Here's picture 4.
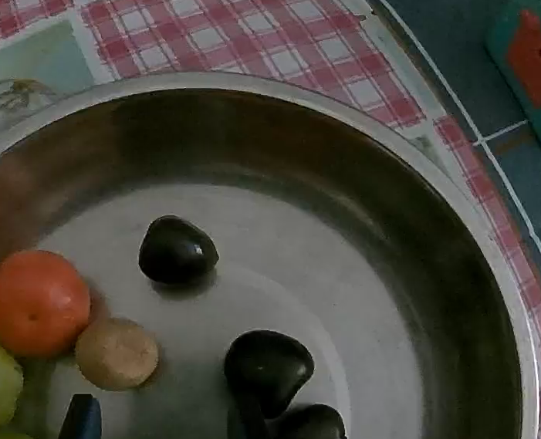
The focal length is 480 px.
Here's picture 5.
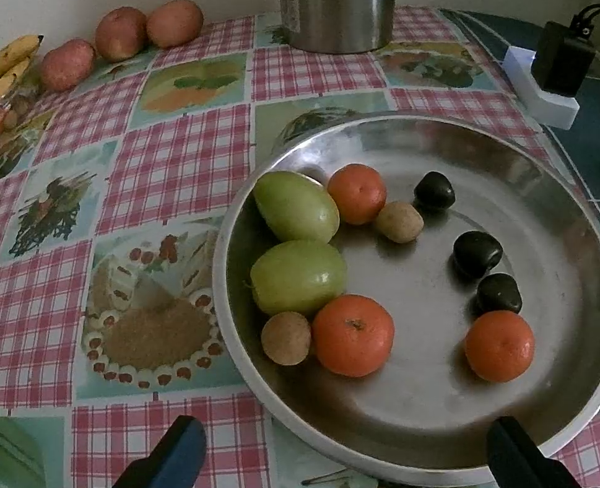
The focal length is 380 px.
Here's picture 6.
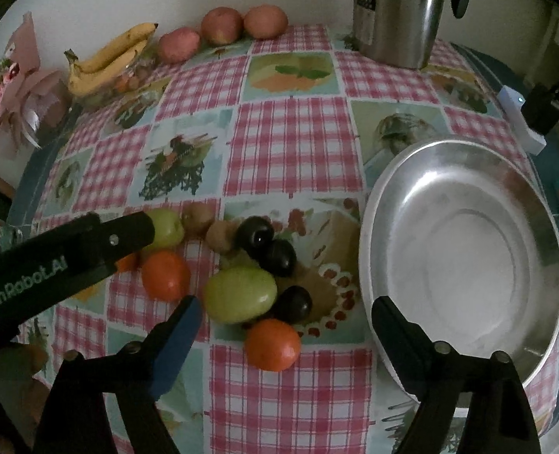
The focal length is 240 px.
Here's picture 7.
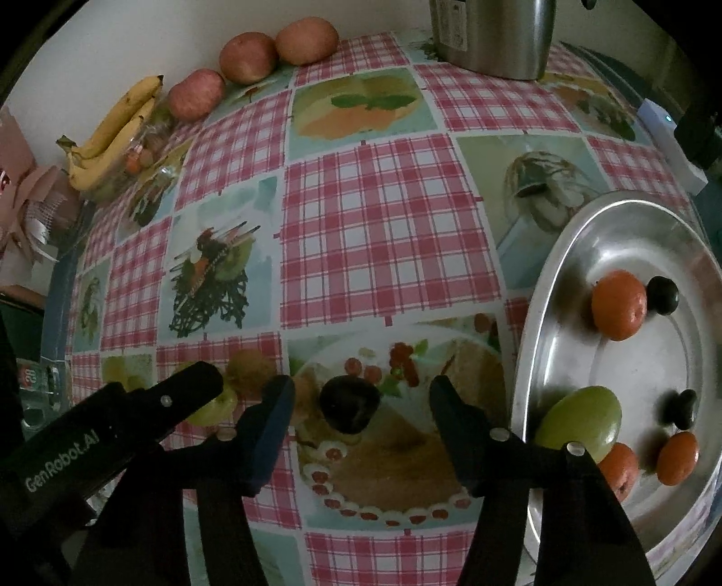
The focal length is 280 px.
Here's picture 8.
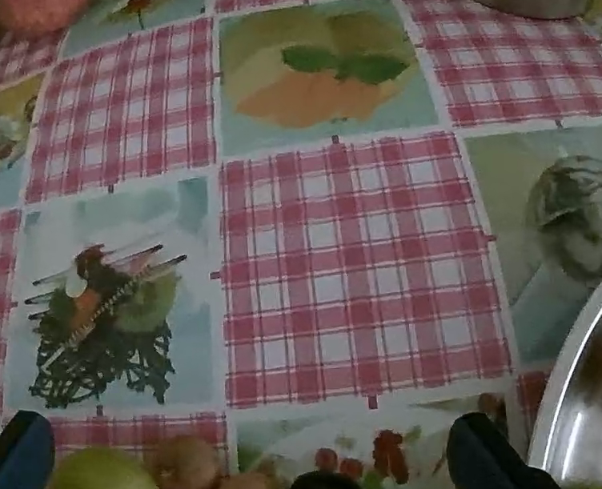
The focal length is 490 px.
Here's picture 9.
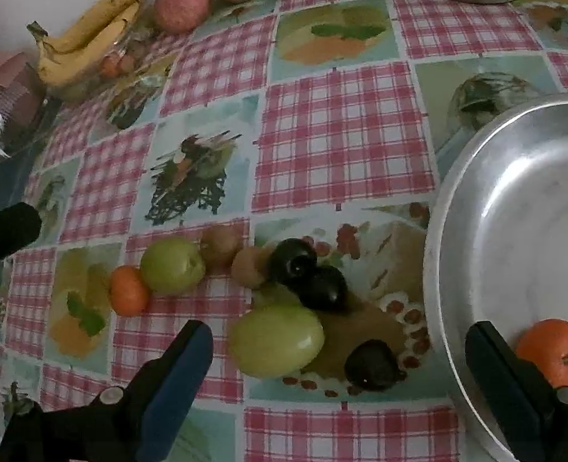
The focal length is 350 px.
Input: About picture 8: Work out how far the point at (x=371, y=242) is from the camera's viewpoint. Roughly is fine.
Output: 22cm
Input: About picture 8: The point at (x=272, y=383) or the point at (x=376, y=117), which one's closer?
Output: The point at (x=272, y=383)
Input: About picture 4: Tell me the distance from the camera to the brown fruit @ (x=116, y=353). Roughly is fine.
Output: 13cm
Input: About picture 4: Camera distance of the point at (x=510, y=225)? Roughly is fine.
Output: 19cm
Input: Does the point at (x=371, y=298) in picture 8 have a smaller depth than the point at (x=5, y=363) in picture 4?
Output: No
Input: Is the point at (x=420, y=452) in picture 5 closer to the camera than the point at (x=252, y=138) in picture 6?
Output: Yes
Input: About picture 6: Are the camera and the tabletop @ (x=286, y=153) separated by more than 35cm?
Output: No
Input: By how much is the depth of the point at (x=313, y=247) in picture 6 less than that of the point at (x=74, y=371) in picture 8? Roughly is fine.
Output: 3cm
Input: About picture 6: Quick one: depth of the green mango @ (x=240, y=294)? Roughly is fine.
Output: 14cm
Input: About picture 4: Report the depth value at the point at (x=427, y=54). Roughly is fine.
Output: 22cm
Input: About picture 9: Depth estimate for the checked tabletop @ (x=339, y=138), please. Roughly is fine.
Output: 23cm
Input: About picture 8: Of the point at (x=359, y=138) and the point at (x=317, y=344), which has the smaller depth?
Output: The point at (x=317, y=344)
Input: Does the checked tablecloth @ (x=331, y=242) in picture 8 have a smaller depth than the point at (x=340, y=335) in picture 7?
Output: No
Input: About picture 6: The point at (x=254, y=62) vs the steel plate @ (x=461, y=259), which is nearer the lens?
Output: The steel plate @ (x=461, y=259)
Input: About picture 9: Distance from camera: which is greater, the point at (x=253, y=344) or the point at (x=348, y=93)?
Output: The point at (x=348, y=93)
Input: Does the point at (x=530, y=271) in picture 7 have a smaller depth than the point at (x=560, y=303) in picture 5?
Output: Yes
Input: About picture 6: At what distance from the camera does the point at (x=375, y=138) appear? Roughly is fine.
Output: 21cm
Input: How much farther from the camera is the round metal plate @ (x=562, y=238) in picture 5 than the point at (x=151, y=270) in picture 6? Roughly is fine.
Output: 5cm
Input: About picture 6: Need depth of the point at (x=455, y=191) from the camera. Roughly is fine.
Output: 17cm
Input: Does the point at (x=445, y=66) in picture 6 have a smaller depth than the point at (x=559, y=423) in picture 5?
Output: No
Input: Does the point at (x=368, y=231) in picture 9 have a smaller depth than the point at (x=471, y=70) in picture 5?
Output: Yes
